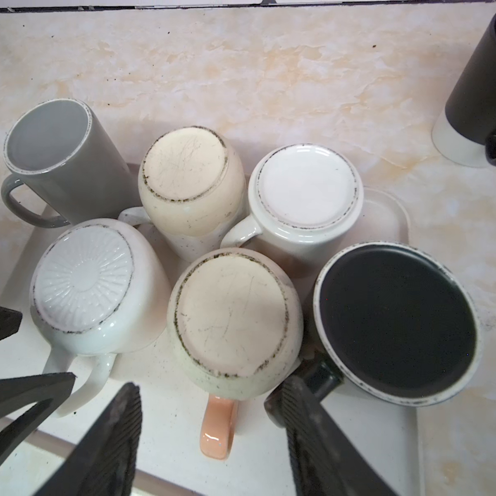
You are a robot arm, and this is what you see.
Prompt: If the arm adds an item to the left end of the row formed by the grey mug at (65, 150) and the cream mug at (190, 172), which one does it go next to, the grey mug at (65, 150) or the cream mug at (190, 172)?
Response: the grey mug

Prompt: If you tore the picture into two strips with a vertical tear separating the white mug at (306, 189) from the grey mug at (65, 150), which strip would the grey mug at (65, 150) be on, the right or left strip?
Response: left

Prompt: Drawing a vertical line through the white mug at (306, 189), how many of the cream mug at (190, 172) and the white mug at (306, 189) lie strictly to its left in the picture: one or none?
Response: one

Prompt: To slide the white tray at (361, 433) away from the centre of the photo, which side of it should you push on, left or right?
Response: left

